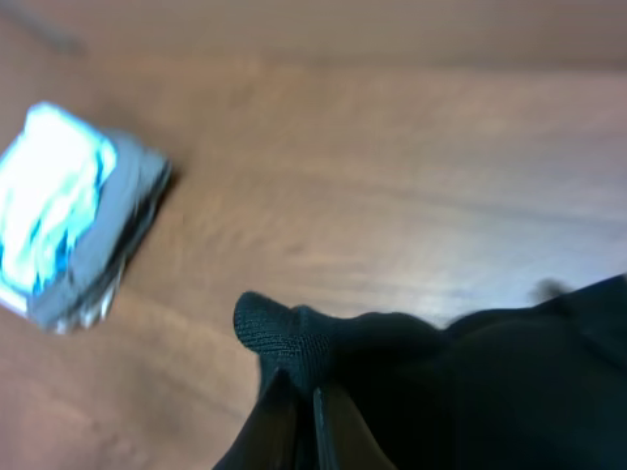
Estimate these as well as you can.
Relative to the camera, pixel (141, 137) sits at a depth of sixty-five centimetres.
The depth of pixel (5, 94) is seventy-five centimetres.
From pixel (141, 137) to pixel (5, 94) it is thirty-three centimetres.
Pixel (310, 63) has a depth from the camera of fifty-six centimetres.
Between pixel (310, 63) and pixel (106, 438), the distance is fifty-four centimetres.
